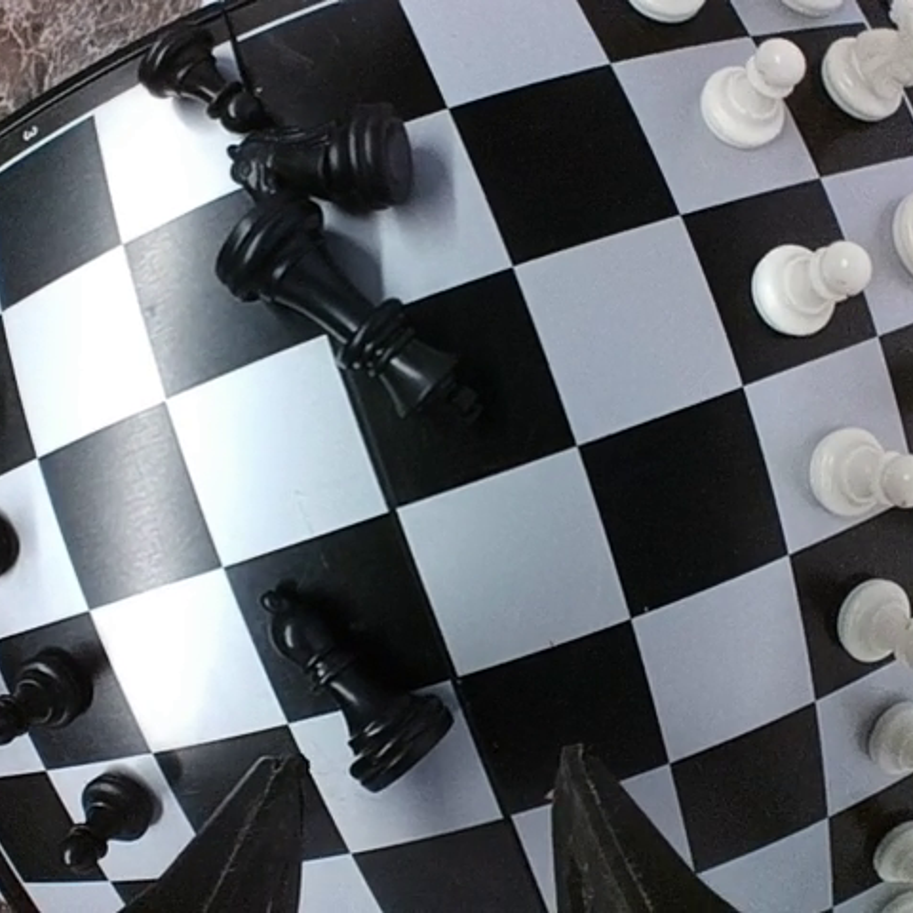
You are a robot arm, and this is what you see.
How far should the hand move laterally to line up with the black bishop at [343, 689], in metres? Close to 0.014m left.
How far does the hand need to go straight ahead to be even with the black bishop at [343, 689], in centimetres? About 1.5cm along the axis.
